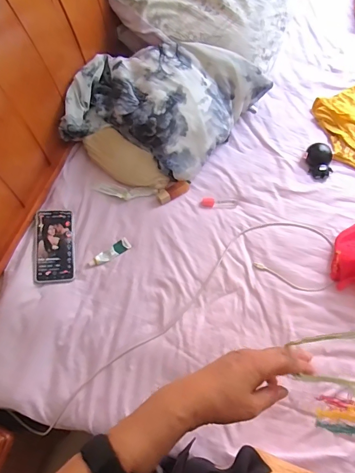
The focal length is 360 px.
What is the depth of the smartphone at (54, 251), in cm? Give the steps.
Edge pixels: (54, 210), (54, 283)
Actual size across the view ≈ 15.5 cm
Apparent size = 283 − 210 = 73 px
Depth = focal length × actual size / apparent size = 360 × 15.5 / 73 = 76.4 cm
